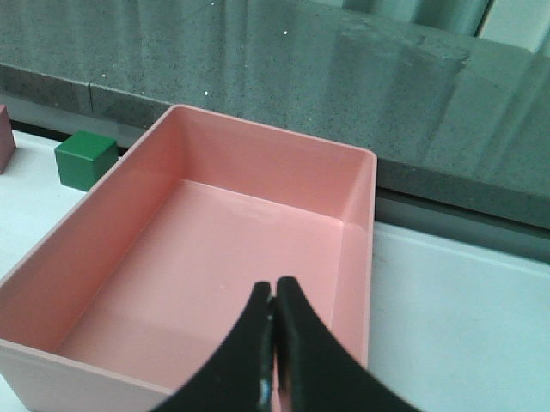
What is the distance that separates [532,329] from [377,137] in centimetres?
26.8

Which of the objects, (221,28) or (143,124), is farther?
(221,28)

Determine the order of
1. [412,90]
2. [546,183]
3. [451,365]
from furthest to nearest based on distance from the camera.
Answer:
[412,90]
[546,183]
[451,365]

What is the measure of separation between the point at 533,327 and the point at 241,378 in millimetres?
488

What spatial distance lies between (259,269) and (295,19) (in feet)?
2.052

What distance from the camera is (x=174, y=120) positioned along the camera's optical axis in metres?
0.488

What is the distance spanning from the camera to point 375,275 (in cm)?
47.4

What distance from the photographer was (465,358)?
407 mm

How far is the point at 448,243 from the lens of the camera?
21.23 inches

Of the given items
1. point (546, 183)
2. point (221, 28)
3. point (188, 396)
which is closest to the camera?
point (188, 396)

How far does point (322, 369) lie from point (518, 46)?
114.1cm

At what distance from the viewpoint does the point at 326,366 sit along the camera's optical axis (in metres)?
0.072

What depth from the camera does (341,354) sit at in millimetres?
77

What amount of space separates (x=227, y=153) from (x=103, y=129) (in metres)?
0.171

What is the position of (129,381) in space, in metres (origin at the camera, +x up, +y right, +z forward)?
(-0.102, -0.079, 0.235)

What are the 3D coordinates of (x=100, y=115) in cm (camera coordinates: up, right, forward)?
(10.1, -21.4, 53.3)

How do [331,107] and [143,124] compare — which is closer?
[143,124]

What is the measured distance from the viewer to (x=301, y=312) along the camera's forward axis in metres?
0.093

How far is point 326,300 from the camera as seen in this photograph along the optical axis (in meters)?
0.427

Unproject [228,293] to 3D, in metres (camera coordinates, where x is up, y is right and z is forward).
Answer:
(-0.095, -0.043, 0.413)

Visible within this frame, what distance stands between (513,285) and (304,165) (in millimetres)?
281

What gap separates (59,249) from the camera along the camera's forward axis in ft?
1.053

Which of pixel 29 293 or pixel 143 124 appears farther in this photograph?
pixel 143 124
